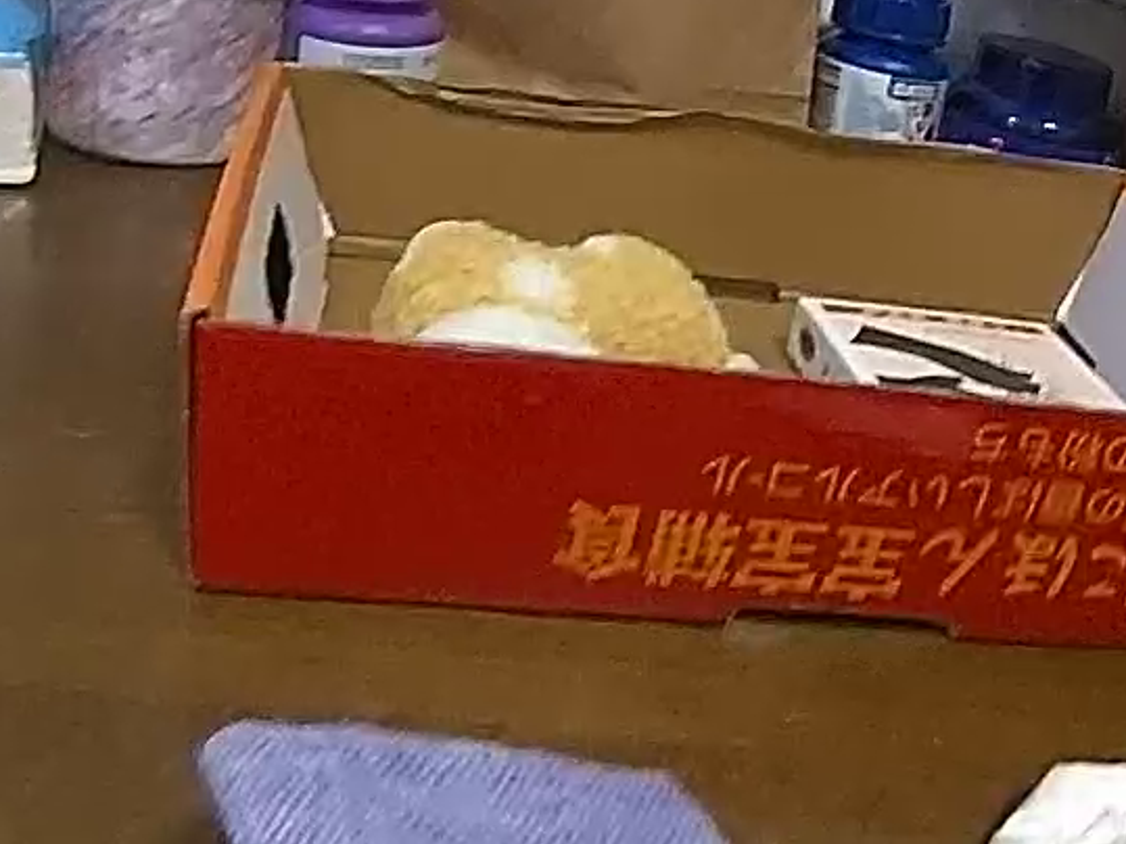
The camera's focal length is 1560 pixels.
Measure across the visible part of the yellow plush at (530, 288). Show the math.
Real size ≈ 9.3 cm
Edge pixels: (389, 275), (714, 306)
Apparent size = √((714 - 389)² + (306 - 275)²) = 326 px
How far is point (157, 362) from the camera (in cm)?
47.1
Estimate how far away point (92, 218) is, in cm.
57.3
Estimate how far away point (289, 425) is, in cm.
34.0
